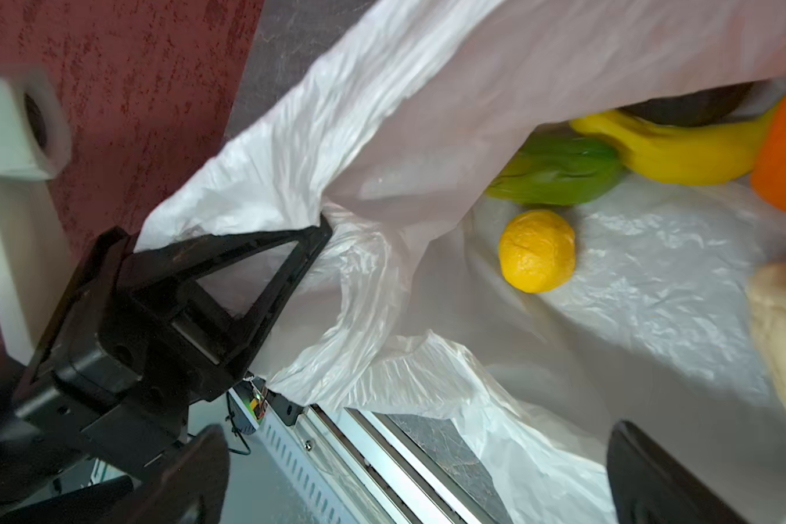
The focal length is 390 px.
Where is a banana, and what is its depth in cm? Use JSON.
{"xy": [675, 156], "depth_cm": 23.5}
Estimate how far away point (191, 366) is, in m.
0.166
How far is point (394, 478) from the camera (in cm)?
35.2
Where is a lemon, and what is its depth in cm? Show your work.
Location: (535, 251)
Endpoints: (498, 251), (575, 251)
Size in pixels = 575 - 498 = 77 px
Real size ~ 5.1 cm
Distance from the camera = focal length * real size / size in pixels = 390 * 5.1 / 77 = 25.8 cm
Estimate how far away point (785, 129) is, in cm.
18.1
